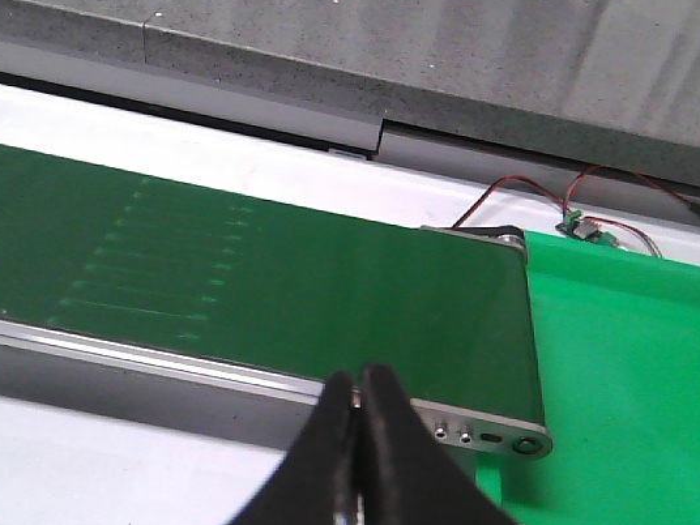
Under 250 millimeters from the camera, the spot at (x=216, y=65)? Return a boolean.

False

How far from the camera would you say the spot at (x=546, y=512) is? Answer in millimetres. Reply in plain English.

The z-distance from the camera to the spot at (x=546, y=512) is 384 millimeters.

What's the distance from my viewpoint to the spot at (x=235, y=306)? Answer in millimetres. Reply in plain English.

The image puts the spot at (x=235, y=306) at a depth of 376 millimeters.

